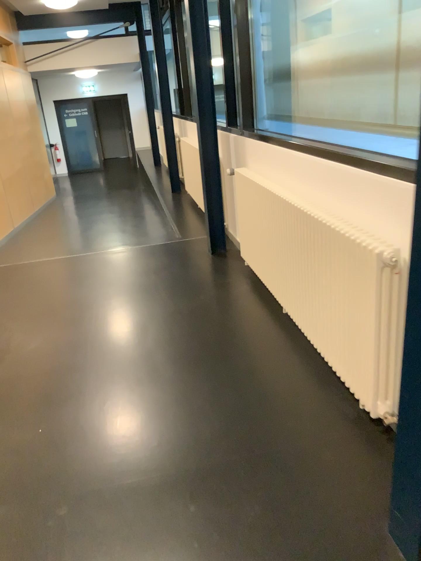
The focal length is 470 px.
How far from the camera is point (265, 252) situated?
3246mm

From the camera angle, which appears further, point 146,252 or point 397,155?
point 146,252

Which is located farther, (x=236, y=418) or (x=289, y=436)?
(x=236, y=418)

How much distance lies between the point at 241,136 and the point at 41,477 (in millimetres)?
2873

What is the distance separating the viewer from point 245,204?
12.0 feet

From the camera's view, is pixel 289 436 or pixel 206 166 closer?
pixel 289 436

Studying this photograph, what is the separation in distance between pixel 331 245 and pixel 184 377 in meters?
1.07

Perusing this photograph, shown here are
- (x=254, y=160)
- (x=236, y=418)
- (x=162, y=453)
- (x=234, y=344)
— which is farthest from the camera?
(x=254, y=160)

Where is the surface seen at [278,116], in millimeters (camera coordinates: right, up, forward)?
(589, 1352, 4000)

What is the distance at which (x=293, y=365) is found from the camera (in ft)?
8.34

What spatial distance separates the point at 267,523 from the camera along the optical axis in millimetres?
1644

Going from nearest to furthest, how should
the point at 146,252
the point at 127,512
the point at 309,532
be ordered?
the point at 309,532 → the point at 127,512 → the point at 146,252

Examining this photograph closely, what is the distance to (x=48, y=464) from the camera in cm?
201

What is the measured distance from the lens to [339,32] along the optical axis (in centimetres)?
247

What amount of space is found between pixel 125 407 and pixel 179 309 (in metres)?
1.13

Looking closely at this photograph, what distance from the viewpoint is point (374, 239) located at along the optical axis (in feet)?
6.08

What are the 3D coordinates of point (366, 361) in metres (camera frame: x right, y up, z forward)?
(0.66, -0.37, 1.97)

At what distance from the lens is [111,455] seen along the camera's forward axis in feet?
6.66

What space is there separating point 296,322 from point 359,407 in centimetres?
79

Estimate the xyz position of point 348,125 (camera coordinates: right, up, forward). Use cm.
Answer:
(76, 82, 256)

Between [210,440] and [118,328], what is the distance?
1315mm

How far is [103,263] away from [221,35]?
91.3 inches

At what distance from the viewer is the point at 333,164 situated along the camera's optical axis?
2207 mm
